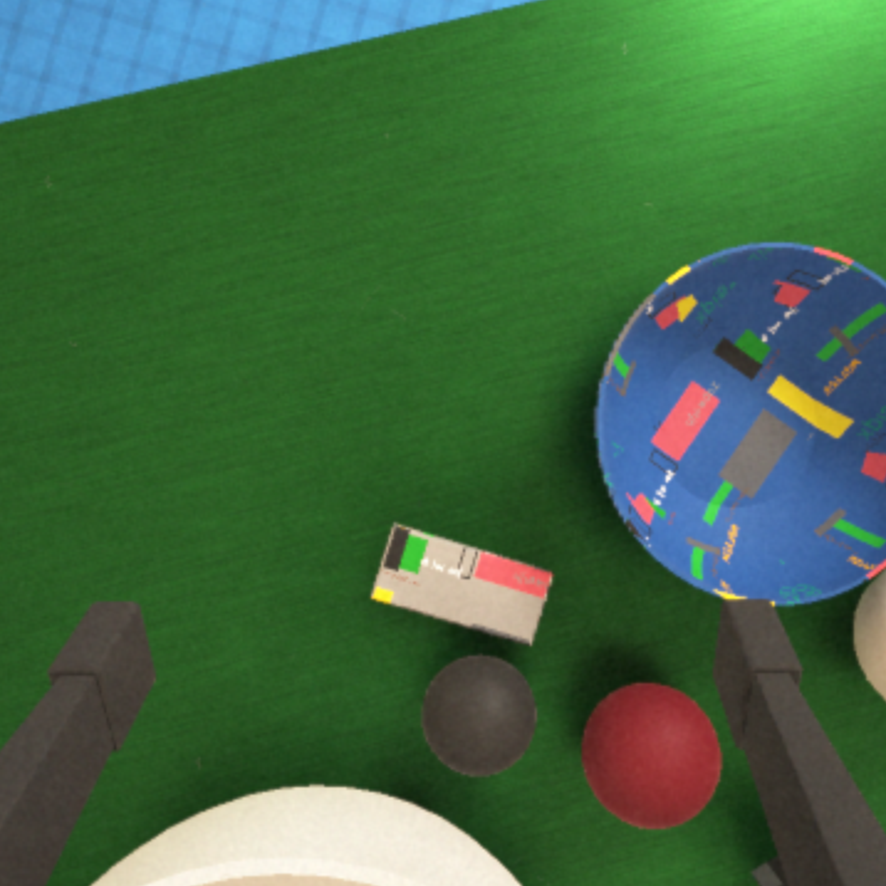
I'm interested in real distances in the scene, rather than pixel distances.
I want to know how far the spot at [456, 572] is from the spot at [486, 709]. 4.6 cm.
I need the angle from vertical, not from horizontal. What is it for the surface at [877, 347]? 34°.
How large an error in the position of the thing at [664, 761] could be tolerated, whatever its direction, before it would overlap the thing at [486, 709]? 1.6 cm.
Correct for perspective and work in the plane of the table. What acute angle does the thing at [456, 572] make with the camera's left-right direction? 17°.
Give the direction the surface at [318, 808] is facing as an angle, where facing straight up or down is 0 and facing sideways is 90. 83°.
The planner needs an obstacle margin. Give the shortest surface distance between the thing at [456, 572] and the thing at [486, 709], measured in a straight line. 0.7 cm.
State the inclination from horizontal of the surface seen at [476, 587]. 0°.
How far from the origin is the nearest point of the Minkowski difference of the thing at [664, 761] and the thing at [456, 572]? 2.8 cm.
